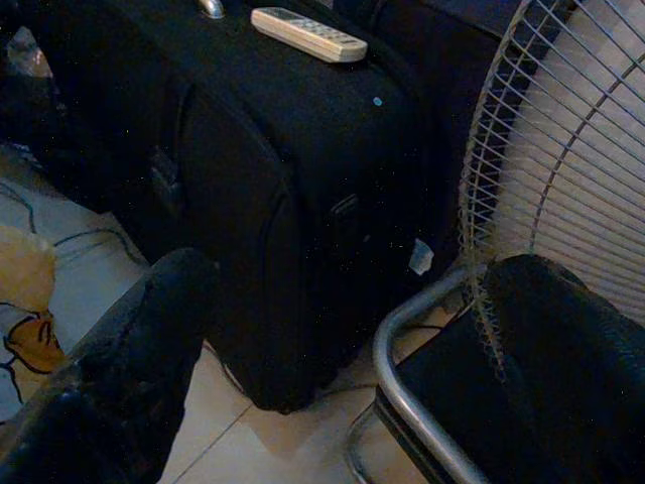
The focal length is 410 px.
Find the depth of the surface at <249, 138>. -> Looks like 12.7 inches.
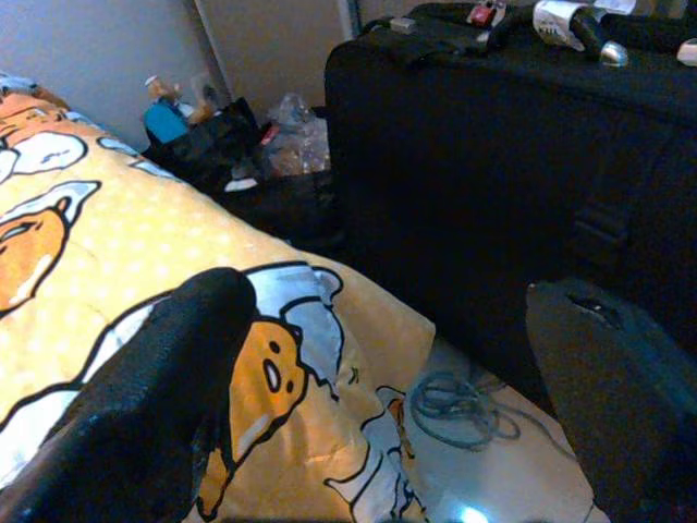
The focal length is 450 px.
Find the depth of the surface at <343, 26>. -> Looks like 39.5 inches.
